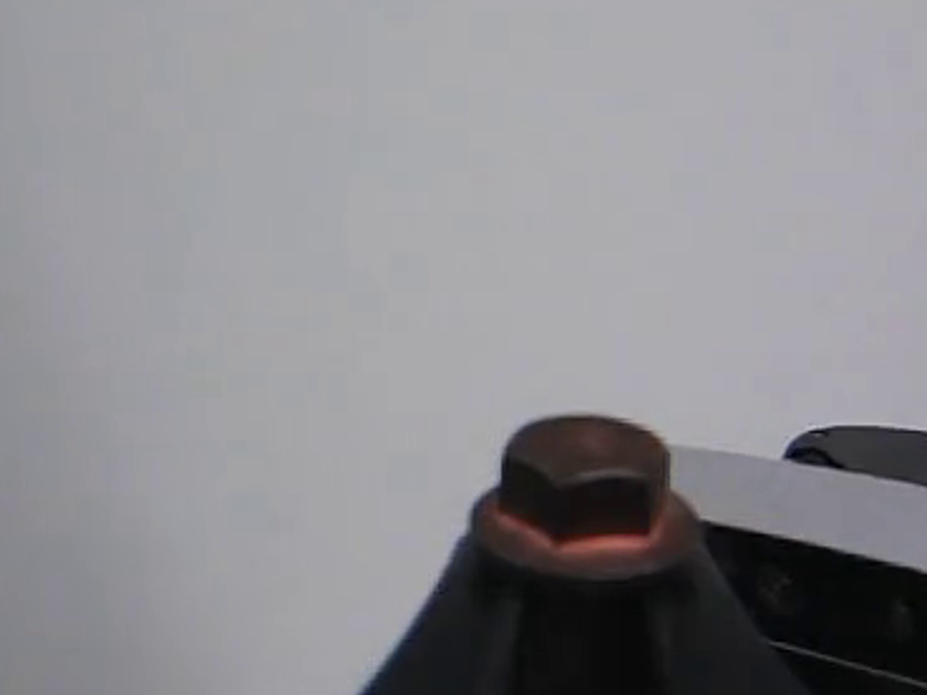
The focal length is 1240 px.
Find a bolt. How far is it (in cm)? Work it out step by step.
Location: (580, 477)
Opposite edges: (500, 479), (668, 479)
Apparent size = 668 − 500 = 168 px
Physical size ≈ 1.4 cm
Distance from the camera = focal length × physical size / apparent size = 1240 × 1.4 / 168 = 10.3 cm
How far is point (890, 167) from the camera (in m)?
0.626
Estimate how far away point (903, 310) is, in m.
0.635
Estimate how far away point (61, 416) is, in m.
0.860
